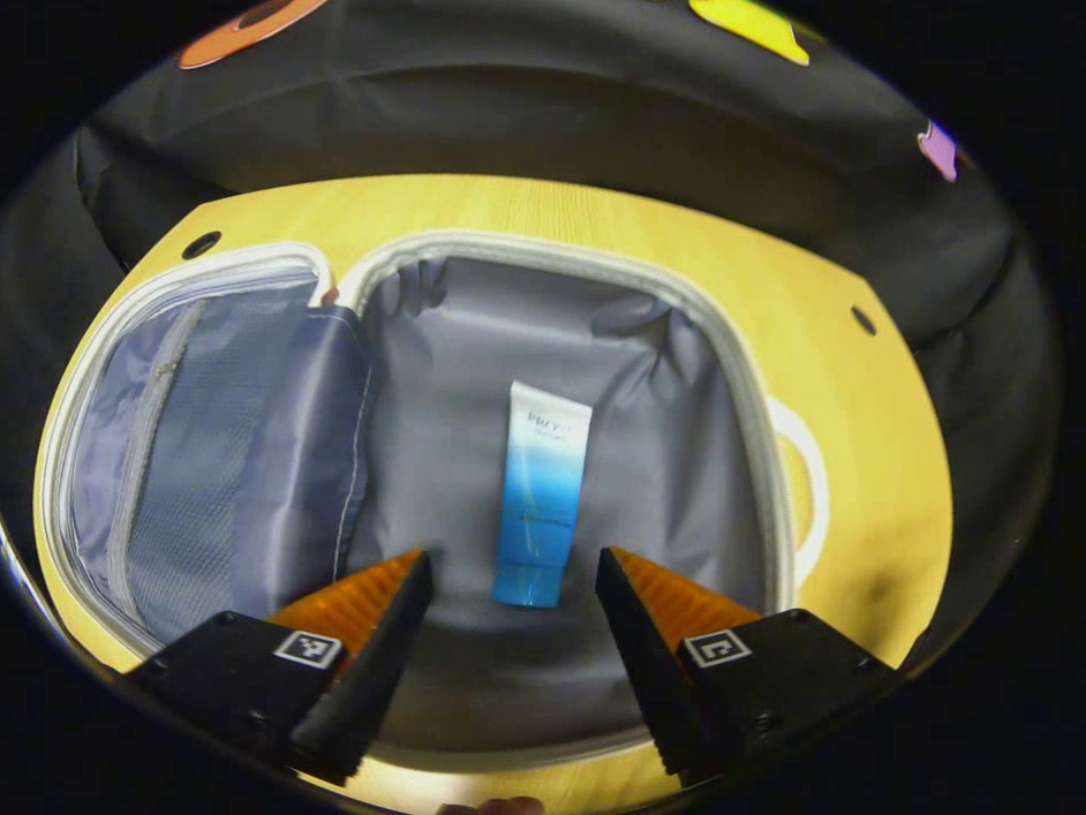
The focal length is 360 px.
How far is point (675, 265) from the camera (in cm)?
29.0
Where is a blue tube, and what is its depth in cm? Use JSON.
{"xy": [548, 419], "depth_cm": 18.8}
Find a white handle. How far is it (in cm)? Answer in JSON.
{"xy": [787, 421], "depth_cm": 22.8}
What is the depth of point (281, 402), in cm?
11.5
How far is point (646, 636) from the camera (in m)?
0.076
